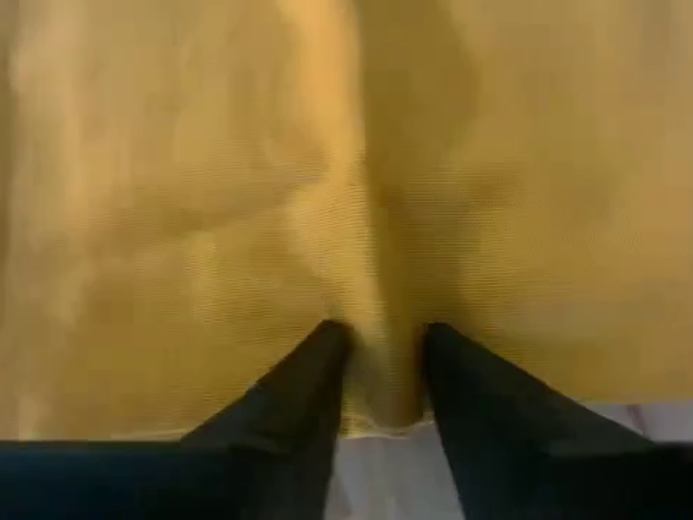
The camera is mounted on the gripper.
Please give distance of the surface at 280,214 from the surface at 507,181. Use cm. Approximately 5.6 centimetres
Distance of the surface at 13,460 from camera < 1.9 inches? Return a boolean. True
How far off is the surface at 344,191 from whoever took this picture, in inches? Approximately 4.4 inches
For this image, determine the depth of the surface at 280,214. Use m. Approximately 0.117 metres
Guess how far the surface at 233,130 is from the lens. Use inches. Approximately 4.8 inches
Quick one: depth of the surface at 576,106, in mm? Approximately 117 millimetres
